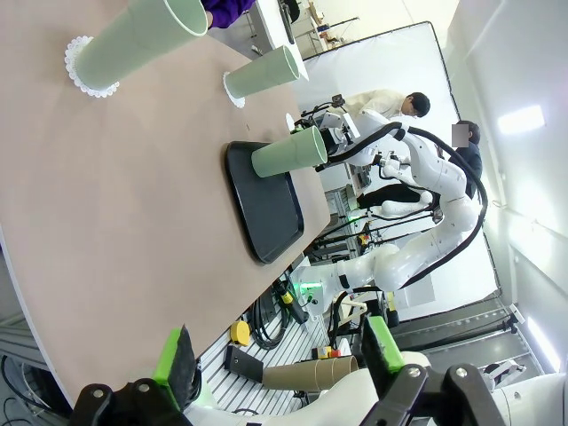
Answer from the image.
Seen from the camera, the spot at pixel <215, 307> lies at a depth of 48 cm.
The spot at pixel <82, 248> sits 29 cm from the camera.
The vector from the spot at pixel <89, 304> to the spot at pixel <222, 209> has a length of 33 cm.
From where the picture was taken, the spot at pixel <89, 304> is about 28 cm away.
